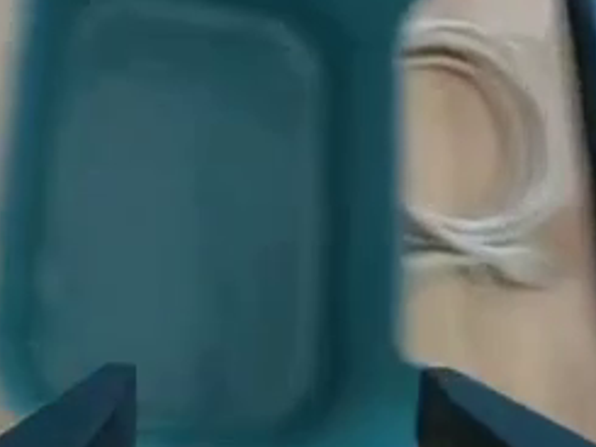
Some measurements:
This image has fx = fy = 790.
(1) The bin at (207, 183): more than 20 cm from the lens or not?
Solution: Yep.
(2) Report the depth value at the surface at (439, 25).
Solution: 51.1 cm.
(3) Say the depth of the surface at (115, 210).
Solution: 40.6 cm.
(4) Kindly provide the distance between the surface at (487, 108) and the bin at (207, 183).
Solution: 19.0 cm.
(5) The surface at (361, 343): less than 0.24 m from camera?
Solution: Nope.
